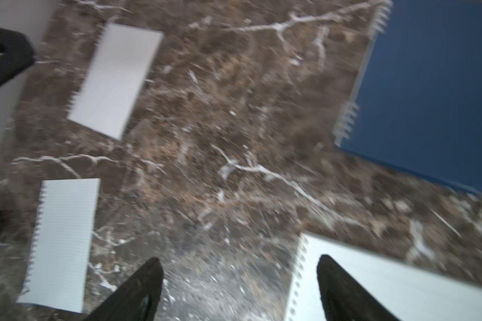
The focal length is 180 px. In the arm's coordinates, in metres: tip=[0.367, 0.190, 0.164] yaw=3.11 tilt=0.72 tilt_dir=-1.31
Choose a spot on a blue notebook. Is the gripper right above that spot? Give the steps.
Blue notebook: pixel (432, 93)
Spot straight below the gripper: (268, 230)
Offset right in the picture ≈ 0.195 m
Offset up in the picture ≈ 0.151 m
Picture right, in the arm's axes = (cos(yaw), sin(yaw)) = (cos(3.11), sin(3.11)) = (-1.000, 0.032)
Picture up, in the arm's axes = (-sin(yaw), cos(yaw)) = (-0.032, -1.000)
Move = offset right × picture right + offset up × picture up = 0.195 × (-1.000, 0.032) + 0.151 × (-0.032, -1.000) = (-0.200, -0.145) m
Goal = tip + move = (0.367, 0.190) + (-0.200, -0.145) = (0.167, 0.045) m
Length of the move = √((-0.200)² + (-0.145)²) = 0.247 m
Lined up (within 0.02 m)? 0.247 ≥ 0.02, so no
